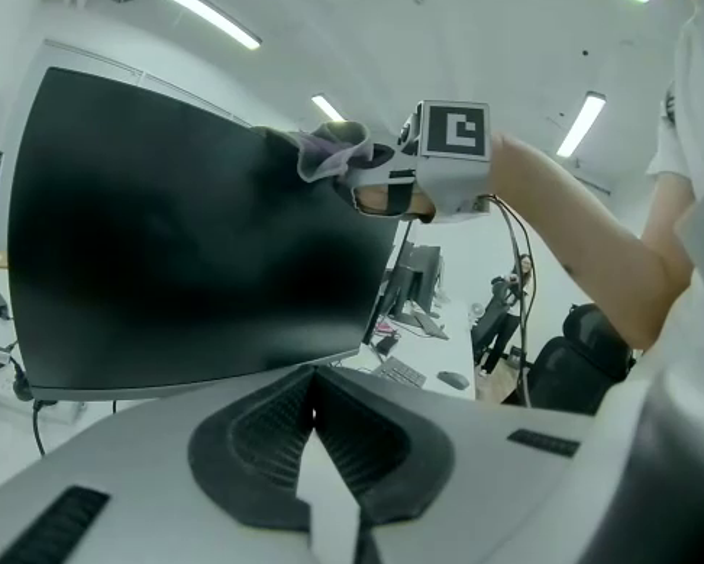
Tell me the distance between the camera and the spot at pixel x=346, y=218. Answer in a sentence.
The spot at pixel x=346, y=218 lies at roughly 12.7 inches from the camera.
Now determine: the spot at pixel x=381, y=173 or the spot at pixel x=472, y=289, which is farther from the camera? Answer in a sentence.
Measured from the camera, the farther of the spot at pixel x=381, y=173 and the spot at pixel x=472, y=289 is the spot at pixel x=472, y=289.
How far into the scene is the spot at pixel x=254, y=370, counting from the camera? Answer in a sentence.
Seen from the camera, the spot at pixel x=254, y=370 lies at a depth of 11.2 inches.
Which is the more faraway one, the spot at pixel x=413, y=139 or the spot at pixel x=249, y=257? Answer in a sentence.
Between the spot at pixel x=413, y=139 and the spot at pixel x=249, y=257, the more distant from the lens is the spot at pixel x=249, y=257.
